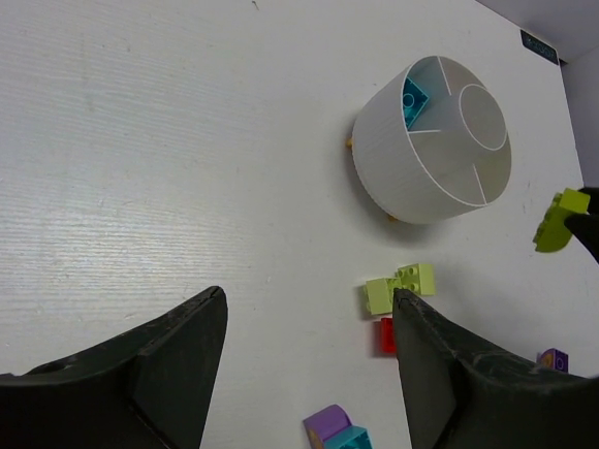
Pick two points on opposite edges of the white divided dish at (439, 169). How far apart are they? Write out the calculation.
True size ≈ 14.2 cm
Opposite edges: (366, 190), (497, 103)
Apparent size = sqrt((497 - 366)^2 + (190 - 103)^2) = 157 px
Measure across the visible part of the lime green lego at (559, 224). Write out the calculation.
True size ≈ 5.2 cm
Opposite edges: (545, 252), (577, 191)
Apparent size = sqrt((577 - 545)^2 + (252 - 191)^2) = 69 px
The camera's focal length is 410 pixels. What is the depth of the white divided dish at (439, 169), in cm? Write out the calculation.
Distance = focal length * true size / apparent size = 410 * 14.2 / 157 = 37.1 cm
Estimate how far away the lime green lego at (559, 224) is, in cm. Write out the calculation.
Distance = focal length * true size / apparent size = 410 * 5.2 / 69 = 30.9 cm
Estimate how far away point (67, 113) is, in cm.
28.9
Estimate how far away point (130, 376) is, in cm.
7.6
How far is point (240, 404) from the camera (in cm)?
31.0
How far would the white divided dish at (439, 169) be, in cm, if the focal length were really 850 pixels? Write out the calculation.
Distance = focal length * true size / apparent size = 850 * 14.2 / 157 = 76.9 cm
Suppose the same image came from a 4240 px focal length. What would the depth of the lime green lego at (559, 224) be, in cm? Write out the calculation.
Distance = focal length * true size / apparent size = 4240 * 5.2 / 69 = 319.5 cm
